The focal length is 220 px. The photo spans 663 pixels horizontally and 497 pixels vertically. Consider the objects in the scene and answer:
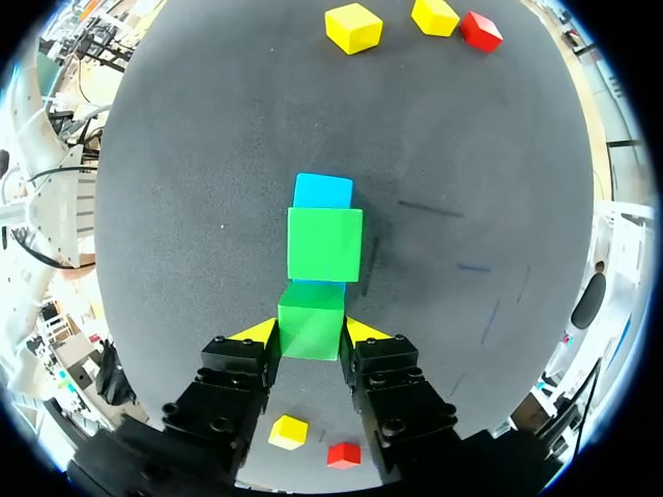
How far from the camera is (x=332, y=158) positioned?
136 mm

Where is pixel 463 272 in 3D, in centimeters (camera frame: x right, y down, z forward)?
(11.1, 2.4, 13.8)

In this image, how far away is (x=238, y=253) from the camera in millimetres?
154

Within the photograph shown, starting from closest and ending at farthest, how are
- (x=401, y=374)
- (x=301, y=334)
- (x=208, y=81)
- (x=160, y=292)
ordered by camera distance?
(x=401, y=374) → (x=301, y=334) → (x=208, y=81) → (x=160, y=292)

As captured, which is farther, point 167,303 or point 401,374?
point 167,303

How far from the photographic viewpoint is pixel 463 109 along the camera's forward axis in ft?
0.384

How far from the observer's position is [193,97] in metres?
0.137

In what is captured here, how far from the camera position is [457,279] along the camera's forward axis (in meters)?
0.140

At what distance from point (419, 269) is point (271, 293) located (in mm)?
108

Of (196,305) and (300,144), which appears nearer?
(300,144)

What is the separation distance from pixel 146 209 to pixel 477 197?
0.918 ft

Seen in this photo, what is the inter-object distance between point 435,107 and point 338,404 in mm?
271

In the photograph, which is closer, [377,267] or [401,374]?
[401,374]

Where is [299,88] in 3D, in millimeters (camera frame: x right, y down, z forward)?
(-12, -110, 129)

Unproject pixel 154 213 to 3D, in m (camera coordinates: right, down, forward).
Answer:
(-0.147, -0.025, 0.158)

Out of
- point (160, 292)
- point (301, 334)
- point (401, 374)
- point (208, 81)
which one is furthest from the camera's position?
point (160, 292)

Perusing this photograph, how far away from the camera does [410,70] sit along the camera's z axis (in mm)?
117

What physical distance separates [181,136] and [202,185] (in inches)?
2.11

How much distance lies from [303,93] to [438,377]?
0.880 feet

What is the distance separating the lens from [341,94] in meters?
0.127

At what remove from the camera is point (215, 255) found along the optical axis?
6.15 inches

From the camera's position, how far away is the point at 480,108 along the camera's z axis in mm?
114

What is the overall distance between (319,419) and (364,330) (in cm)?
17.8
